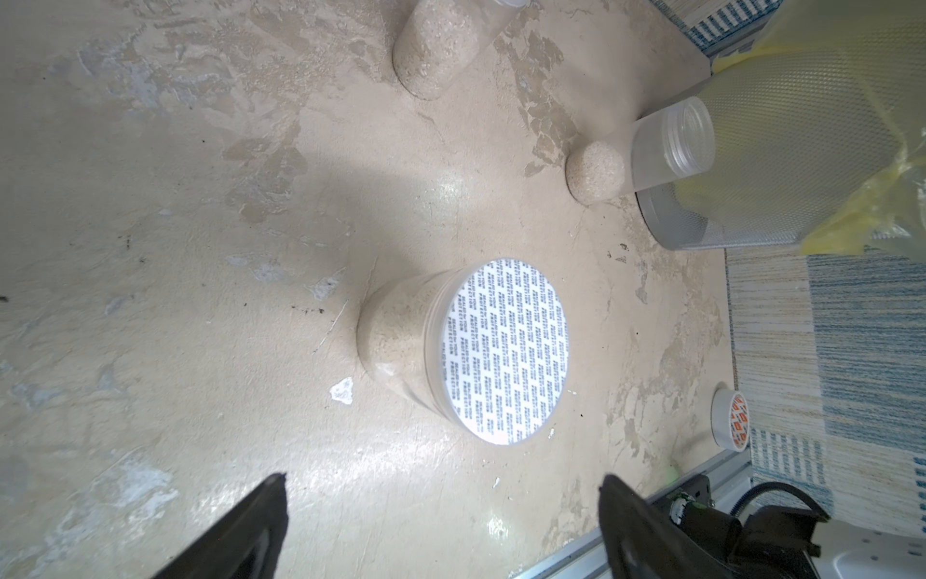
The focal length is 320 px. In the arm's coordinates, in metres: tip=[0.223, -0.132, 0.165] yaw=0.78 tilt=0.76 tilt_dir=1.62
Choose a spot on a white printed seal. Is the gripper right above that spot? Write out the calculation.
White printed seal: at (505, 351)
Spot straight below the gripper: (331, 374)
Error right in the image ≈ 0.051 m
Error up in the image ≈ 0.024 m
Image right, in the arm's axes = (cos(yaw), sin(yaw)) = (cos(0.78), sin(0.78)) = (0.711, 0.703)
Image up, in the arm's axes = (-sin(yaw), cos(yaw)) = (-0.703, 0.711)
Move = error right × image right + error up × image up = 0.051 × (0.711, 0.703) + 0.024 × (-0.703, 0.711) = (0.019, 0.053) m
New position = tip + move = (0.223, -0.132) + (0.019, 0.053) = (0.242, -0.079) m
Distance to move = √(0.019² + 0.053²) = 0.056 m
Lined up (within 0.02 m)? 0.056 ≥ 0.02, so no
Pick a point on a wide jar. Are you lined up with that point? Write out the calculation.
Wide jar: at (396, 351)
Spot straight below the gripper: (331, 374)
Error right in the image ≈ 0.018 m
Error up in the image ≈ 0.021 m
Image right, in the arm's axes = (cos(yaw), sin(yaw)) = (cos(0.78), sin(0.78)) = (0.711, 0.703)
Image up, in the arm's axes = (-sin(yaw), cos(yaw)) = (-0.703, 0.711)
Move = error right × image right + error up × image up = 0.018 × (0.711, 0.703) + 0.021 × (-0.703, 0.711) = (-0.002, 0.028) m
New position = tip + move = (0.223, -0.132) + (-0.002, 0.028) = (0.221, -0.104) m
Distance to move = √((-0.002)² + 0.028²) = 0.028 m
Lined up (within 0.02 m)? 0.028 ≥ 0.02, so no
